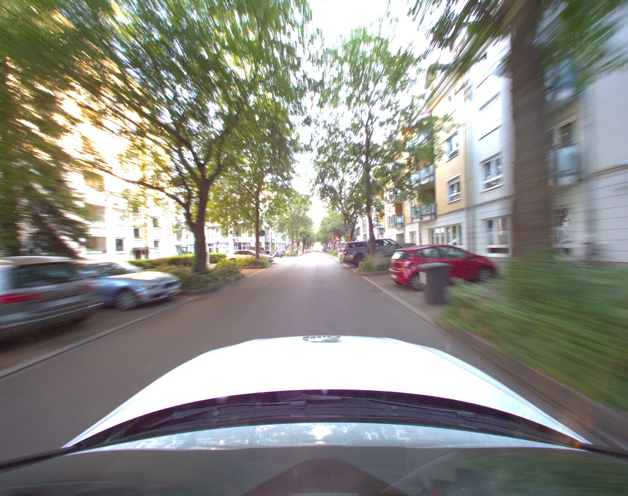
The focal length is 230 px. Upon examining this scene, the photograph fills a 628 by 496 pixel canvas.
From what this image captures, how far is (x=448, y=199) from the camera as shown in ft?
52.5

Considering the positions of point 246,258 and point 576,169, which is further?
point 246,258

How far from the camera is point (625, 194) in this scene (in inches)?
266

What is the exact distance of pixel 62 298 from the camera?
179 inches

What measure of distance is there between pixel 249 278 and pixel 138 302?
6204 mm

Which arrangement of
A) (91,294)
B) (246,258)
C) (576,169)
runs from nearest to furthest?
1. (91,294)
2. (576,169)
3. (246,258)

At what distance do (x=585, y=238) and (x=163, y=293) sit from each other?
44.7 feet

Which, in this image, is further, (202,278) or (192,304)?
(202,278)

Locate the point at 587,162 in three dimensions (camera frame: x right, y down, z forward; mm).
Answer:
(8756, -2695, 7642)

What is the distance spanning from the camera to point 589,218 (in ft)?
24.9

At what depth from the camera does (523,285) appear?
327cm

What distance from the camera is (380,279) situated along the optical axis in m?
10.5

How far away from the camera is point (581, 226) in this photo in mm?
7935

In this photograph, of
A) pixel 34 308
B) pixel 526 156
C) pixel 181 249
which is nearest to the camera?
pixel 526 156

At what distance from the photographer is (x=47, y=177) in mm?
8796

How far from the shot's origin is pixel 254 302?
22.5ft

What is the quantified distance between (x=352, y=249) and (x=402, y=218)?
9.69 metres

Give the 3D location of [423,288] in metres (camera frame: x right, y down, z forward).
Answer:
(2.78, 1.08, 6.21)

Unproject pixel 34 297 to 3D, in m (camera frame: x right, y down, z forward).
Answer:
(-5.08, 0.90, 4.21)

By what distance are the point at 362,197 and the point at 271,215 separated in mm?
12422

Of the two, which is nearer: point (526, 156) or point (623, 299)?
point (623, 299)

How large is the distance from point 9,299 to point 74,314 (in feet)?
2.97

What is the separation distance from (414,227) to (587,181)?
1410 centimetres
